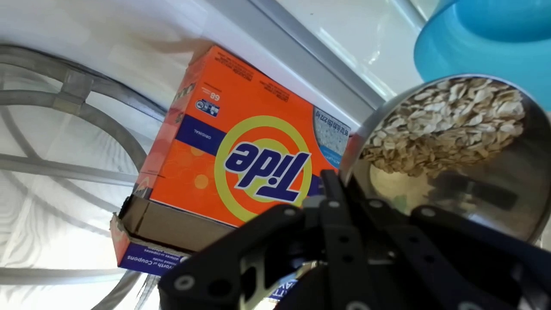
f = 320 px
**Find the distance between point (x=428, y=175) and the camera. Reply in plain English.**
In camera coordinates, point (x=428, y=175) has a depth of 19.5 cm.

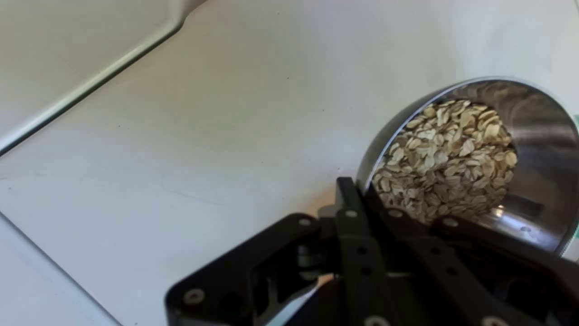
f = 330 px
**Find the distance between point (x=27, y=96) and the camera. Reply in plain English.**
In camera coordinates, point (x=27, y=96) has a depth of 21.8 cm.

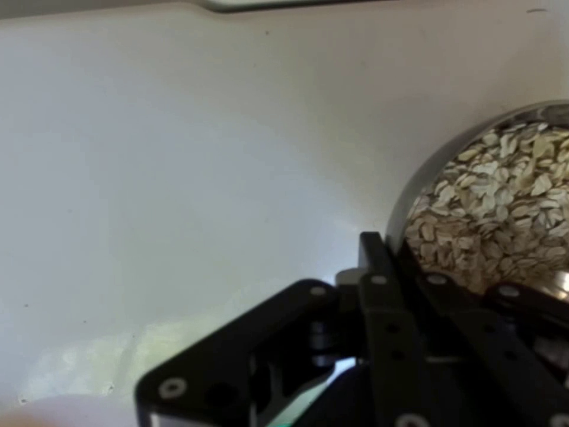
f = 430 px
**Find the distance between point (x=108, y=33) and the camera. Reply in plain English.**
In camera coordinates, point (x=108, y=33) has a depth of 17.2 cm.

